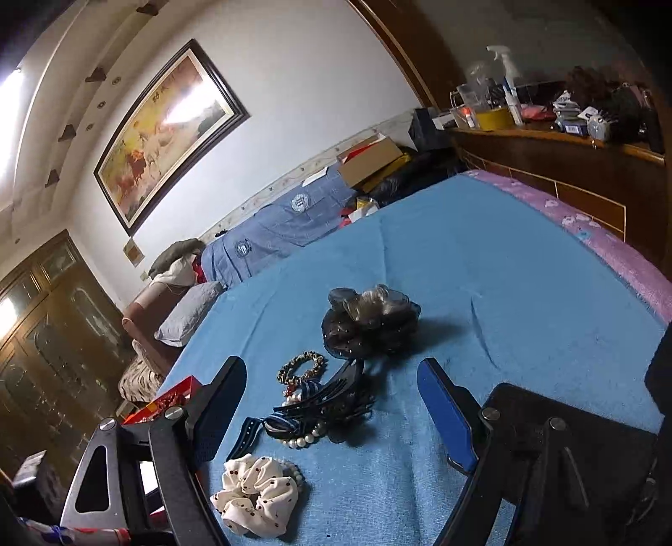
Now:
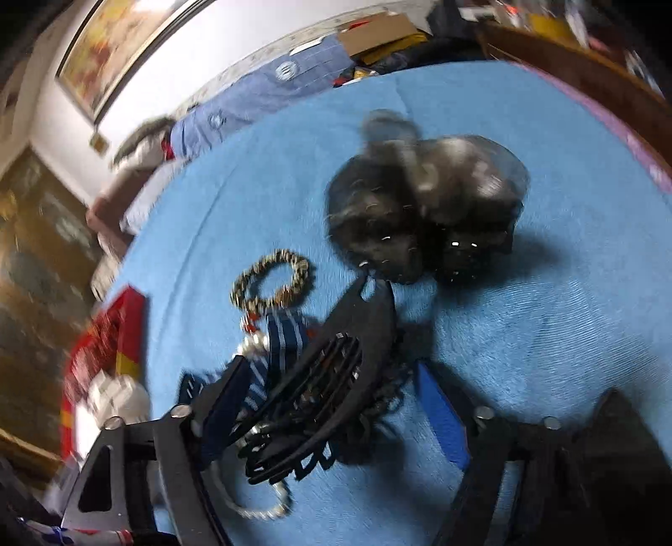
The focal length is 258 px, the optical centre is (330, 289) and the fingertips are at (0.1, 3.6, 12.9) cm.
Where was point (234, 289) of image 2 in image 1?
[279, 374]
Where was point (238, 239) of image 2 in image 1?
[278, 347]
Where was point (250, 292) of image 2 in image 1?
[289, 375]
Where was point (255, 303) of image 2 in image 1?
[293, 380]
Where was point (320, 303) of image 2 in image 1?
[328, 376]
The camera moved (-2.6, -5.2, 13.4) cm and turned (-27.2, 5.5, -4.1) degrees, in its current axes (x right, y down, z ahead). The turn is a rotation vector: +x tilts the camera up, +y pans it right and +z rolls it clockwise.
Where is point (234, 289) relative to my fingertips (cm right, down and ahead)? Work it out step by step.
In image 1: (279, 374)
Lens distortion: too large to triangulate
Estimated depth ≈ 19.2 cm
Right of the camera ≈ -7.6 cm
Down from the camera ≈ 0.0 cm
Offset = (right, down, depth) - fingertips = (-7.6, 0.0, 19.2) - (0.1, 3.6, 12.9) = (-7.7, -3.6, 6.3) cm
Is that point where the fingertips would close? no
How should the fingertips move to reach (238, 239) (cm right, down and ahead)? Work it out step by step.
In image 1: (278, 347)
Lens distortion: too large to triangulate
Estimated depth ≈ 24.5 cm
Right of the camera ≈ -9.3 cm
Down from the camera ≈ -5.1 cm
Offset = (right, down, depth) - fingertips = (-9.3, -5.1, 24.5) - (0.1, 3.6, 12.9) = (-9.4, -8.7, 11.6) cm
Is that point where the fingertips would close? no
